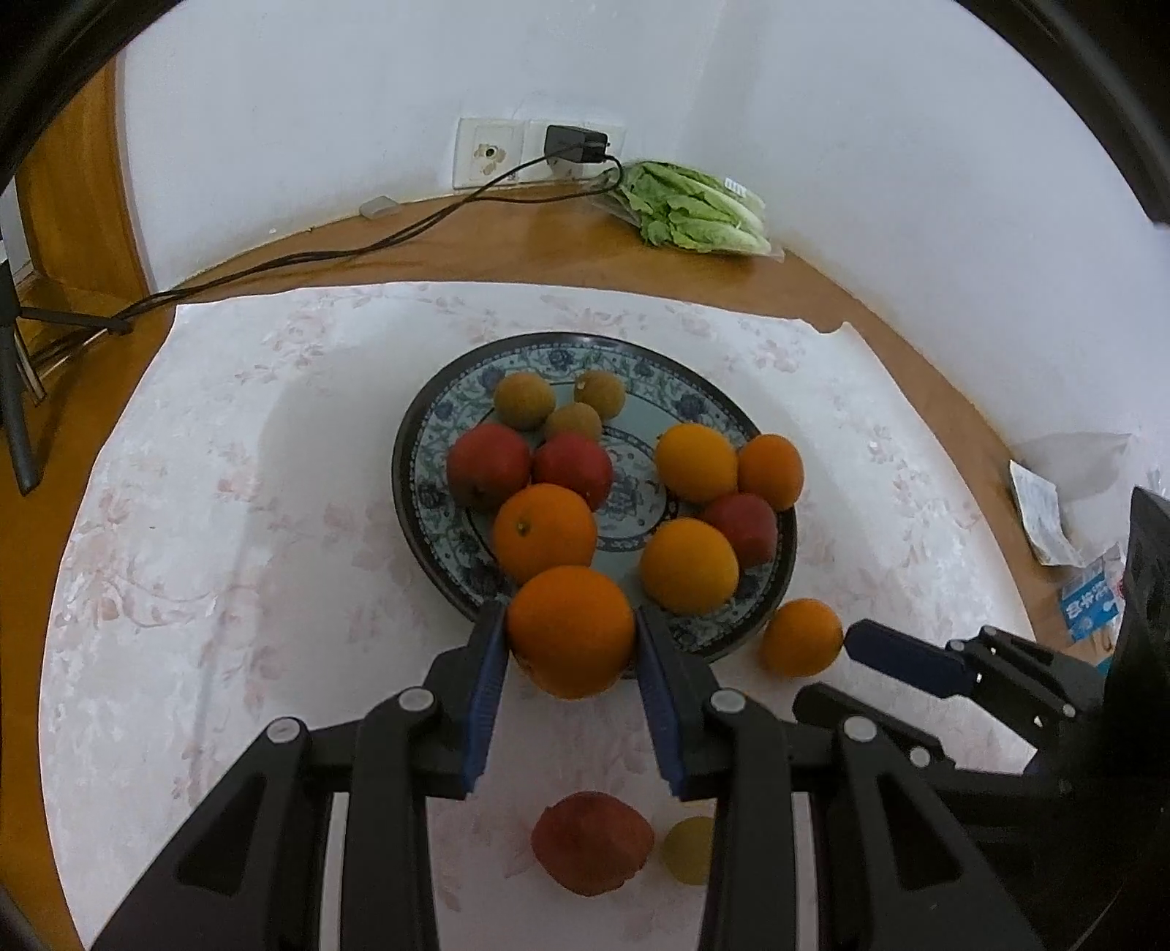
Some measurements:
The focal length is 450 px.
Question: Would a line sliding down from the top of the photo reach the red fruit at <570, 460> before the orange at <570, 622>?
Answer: yes

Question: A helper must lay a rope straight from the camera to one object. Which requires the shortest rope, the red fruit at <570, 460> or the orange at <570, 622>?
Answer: the orange

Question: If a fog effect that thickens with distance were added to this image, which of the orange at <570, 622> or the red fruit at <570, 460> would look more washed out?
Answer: the red fruit

